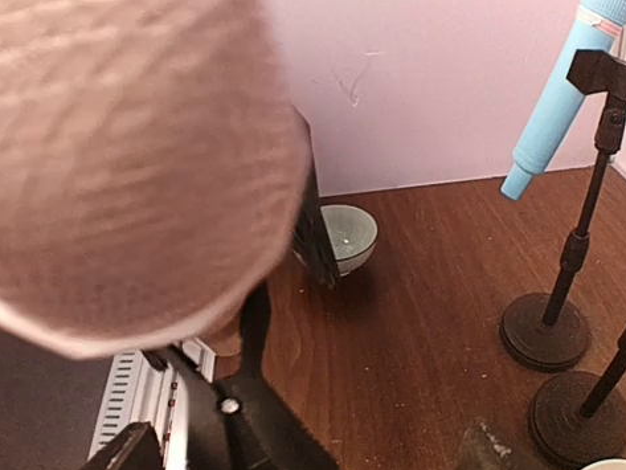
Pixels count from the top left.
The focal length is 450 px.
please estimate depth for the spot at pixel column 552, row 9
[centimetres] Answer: 59.9 cm
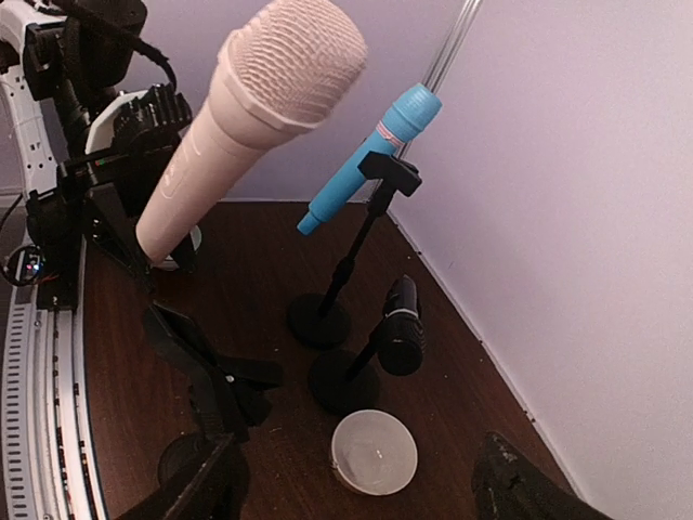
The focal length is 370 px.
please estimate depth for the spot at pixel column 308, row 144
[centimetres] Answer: 80.8 cm
